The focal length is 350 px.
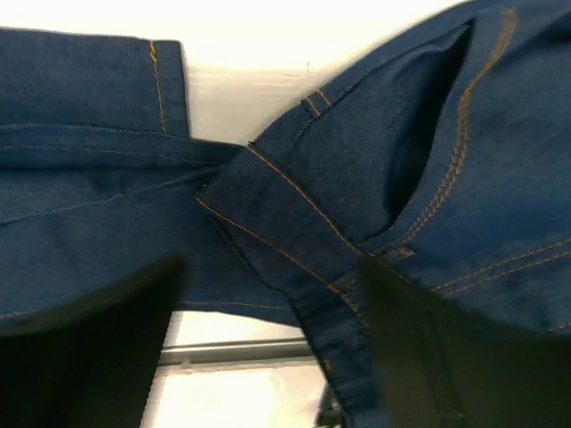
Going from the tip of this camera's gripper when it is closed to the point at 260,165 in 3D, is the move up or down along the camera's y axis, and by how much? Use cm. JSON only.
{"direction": "up", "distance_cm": 4.5}

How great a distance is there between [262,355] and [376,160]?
21.4cm

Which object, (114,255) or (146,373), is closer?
(146,373)

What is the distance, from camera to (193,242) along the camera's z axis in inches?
8.72

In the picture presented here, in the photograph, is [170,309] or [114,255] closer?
[170,309]

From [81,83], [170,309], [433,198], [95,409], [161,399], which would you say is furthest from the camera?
[161,399]

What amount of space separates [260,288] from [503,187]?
16.3 cm

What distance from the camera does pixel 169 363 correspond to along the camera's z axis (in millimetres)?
304

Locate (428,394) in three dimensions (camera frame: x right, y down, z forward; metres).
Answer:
(0.031, 0.038, 0.075)

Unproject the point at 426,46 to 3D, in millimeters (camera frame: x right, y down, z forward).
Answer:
(66, -81, 163)

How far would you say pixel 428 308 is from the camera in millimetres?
86

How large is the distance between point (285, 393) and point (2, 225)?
0.278 meters

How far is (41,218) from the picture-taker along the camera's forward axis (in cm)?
19.7

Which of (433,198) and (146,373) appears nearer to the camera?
(146,373)

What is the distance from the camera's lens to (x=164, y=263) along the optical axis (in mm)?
125

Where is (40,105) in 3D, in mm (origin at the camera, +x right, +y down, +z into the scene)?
(-115, -53, 162)

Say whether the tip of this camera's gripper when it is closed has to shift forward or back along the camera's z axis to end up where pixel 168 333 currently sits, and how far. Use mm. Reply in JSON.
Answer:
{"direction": "back", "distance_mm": 24}

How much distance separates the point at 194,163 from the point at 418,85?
124 millimetres

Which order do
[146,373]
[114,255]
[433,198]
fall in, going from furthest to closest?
[114,255] → [433,198] → [146,373]

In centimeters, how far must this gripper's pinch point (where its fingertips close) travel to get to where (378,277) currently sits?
5.2

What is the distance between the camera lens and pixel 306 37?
0.173m

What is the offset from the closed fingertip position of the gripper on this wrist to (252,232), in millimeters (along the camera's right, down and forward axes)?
(-14, -9, 58)

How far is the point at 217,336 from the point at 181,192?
0.481 feet

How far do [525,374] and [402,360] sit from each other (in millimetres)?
44

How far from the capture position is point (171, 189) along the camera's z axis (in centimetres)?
19.8

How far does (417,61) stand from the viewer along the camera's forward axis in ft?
0.540

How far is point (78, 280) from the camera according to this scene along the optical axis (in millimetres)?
218
